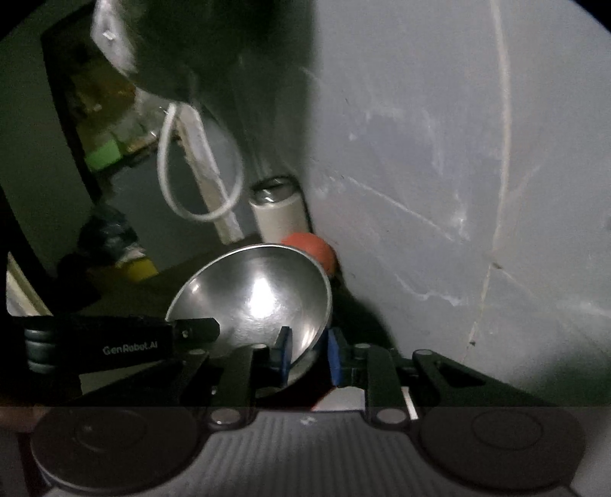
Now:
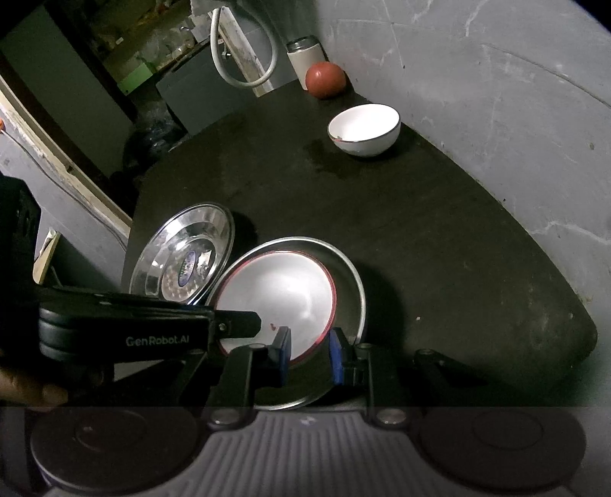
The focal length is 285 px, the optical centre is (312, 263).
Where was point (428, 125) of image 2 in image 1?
hidden
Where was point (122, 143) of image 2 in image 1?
[80, 226]
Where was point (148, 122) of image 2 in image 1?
[109, 212]
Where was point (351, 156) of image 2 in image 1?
hidden
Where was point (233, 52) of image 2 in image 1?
[192, 164]
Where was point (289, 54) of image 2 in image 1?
[256, 208]
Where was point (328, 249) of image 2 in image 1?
out of view
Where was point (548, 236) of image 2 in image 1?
out of view
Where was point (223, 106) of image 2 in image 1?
[181, 221]
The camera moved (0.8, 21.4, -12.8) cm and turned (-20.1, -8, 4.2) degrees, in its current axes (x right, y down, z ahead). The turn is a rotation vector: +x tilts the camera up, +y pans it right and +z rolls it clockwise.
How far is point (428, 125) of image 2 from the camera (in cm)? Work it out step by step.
Same point in image 1: hidden, so can't triangulate
Depth ≈ 28.8 cm
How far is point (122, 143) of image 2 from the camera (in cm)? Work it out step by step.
Same point in image 1: (80, 226)
Lens distortion: too large to triangulate
Depth ≈ 151.2 cm
